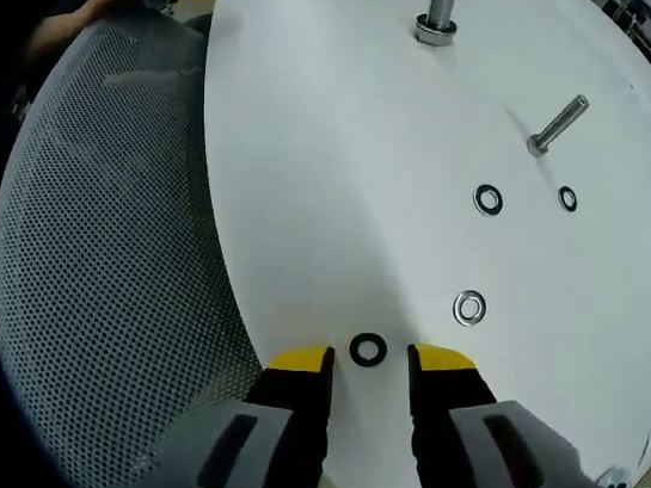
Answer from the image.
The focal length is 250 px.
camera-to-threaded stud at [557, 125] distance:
90 millimetres.
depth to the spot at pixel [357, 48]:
155 millimetres.
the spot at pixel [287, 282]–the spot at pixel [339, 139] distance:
89 millimetres.
